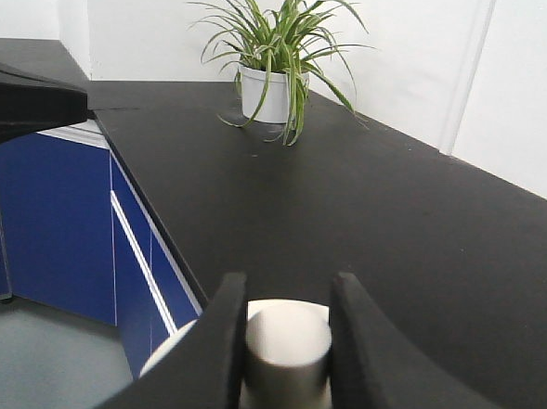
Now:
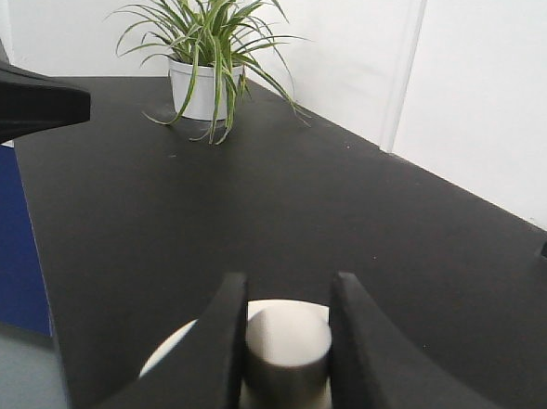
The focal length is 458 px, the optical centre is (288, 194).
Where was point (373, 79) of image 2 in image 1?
[433, 85]
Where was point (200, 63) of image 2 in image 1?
[272, 70]
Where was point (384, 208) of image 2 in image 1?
[457, 206]
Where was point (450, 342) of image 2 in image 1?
[545, 324]
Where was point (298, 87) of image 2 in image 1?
[356, 93]
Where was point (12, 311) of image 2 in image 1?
[82, 299]
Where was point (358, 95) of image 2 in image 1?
[416, 100]
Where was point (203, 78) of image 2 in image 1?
[274, 83]
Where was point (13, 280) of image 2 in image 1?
[86, 270]
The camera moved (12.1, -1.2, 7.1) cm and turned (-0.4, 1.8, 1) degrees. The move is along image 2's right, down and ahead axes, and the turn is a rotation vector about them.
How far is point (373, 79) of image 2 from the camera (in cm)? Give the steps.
Same point in image 1: (433, 85)
Lens distortion: small
Without the rotation = (433, 85) rotated by (0.4, -1.8, -1) degrees = (416, 80)
Disparity in x = 416 - 373 = 43 px
Pixels from centre = 416 - 288 = 128 px
Depth = (focal length * move right - pixels from centre * move ahead) / disparity = (458 * 12.1 - 128 * 7.1) / 43 = (5541.8 - 908.8) / 43 = 4633 / 43 = 107.7 cm
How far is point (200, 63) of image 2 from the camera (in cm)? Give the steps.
Same point in image 1: (272, 70)
Lens distortion: small
Without the rotation = (272, 70) rotated by (0.4, -1.8, -1) degrees = (255, 67)
Disparity in x = 255 - 200 = 55 px
Pixels from centre = 255 - 288 = -33 px
Depth = (focal length * move right - pixels from centre * move ahead) / disparity = (458 * 12.1 - (-33) * 7.1) / 55 = (5541.8 - (-234.3)) / 55 = 5776.1 / 55 = 105.0 cm
